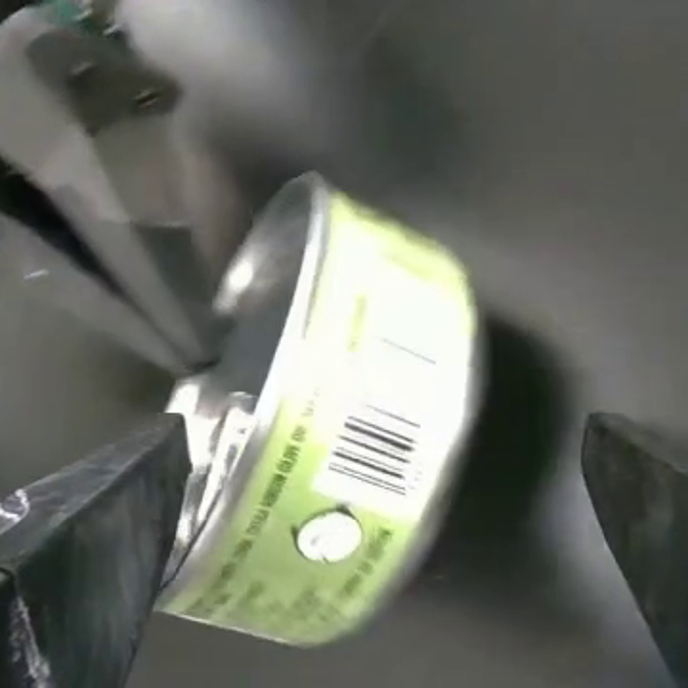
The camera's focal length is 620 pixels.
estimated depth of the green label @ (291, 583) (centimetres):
11
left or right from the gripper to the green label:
left
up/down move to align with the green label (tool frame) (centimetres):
2 down
